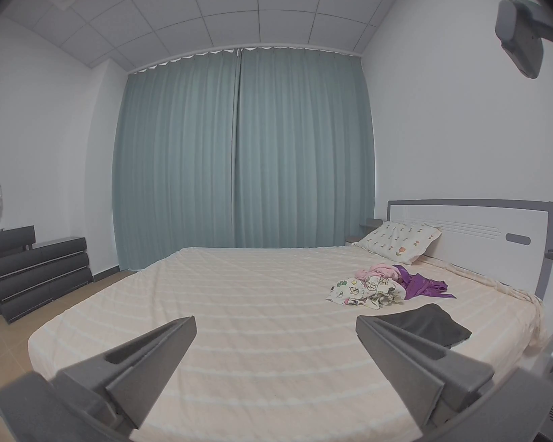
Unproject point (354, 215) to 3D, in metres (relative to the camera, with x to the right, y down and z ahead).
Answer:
(0.922, -0.078, 1.973)

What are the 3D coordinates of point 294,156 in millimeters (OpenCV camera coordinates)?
(195, -701, 1861)

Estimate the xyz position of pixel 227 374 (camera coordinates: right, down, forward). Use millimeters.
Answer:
(-108, 335, 294)

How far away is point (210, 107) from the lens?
5.842 feet

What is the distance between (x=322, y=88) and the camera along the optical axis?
1.822 metres

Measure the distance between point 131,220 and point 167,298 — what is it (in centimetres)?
185.7

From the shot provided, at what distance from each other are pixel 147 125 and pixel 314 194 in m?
2.228

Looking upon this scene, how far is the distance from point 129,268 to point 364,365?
267.3 centimetres

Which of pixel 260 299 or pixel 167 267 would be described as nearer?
pixel 260 299

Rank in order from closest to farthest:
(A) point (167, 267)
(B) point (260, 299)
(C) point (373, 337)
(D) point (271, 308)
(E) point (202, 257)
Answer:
(C) point (373, 337), (D) point (271, 308), (B) point (260, 299), (A) point (167, 267), (E) point (202, 257)

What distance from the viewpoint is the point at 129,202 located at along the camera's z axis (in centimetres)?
179.5

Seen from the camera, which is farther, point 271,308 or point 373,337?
point 271,308

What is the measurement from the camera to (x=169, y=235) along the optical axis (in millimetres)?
1858

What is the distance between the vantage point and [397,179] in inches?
58.89

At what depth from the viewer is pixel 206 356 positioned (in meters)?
0.344

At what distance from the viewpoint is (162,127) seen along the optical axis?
1761mm

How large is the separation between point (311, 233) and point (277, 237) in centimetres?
38.4

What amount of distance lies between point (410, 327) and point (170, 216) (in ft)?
7.262

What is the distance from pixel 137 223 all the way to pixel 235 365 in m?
2.234

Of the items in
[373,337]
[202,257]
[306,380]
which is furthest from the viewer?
[202,257]

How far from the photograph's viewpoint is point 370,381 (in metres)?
0.257

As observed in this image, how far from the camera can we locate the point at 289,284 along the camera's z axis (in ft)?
2.599
